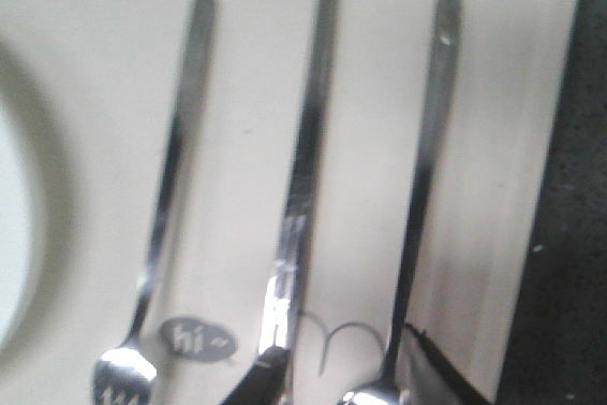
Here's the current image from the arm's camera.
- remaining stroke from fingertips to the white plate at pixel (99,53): 12 centimetres
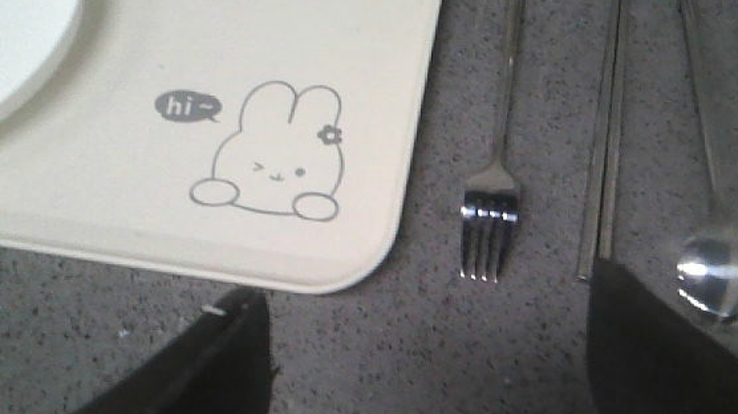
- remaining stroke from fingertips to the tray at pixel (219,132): 20 centimetres
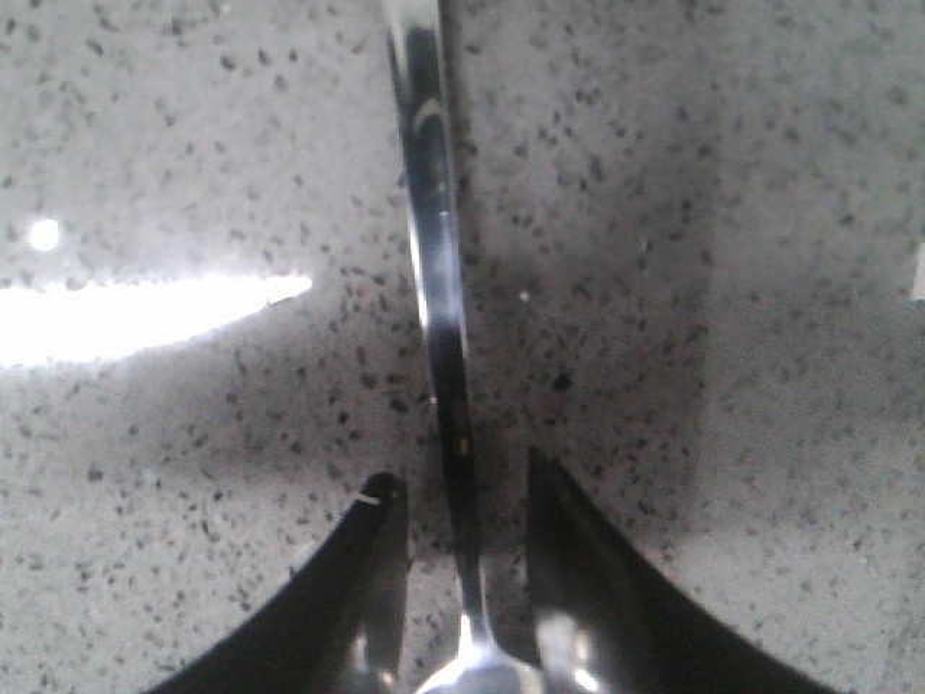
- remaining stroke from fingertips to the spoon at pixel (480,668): 1 centimetre
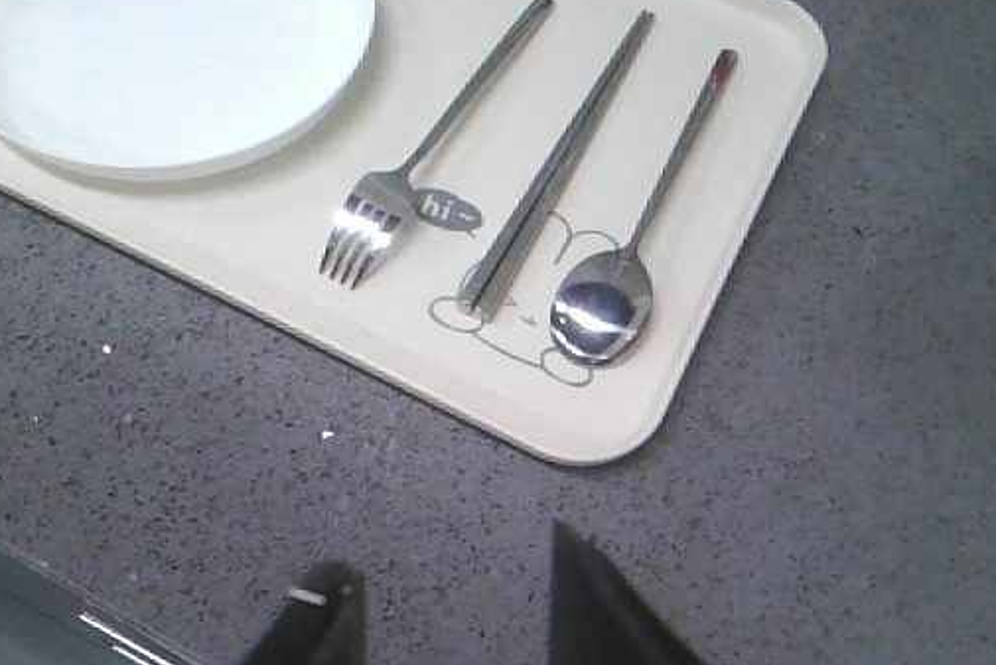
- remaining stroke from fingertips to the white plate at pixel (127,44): 34 centimetres
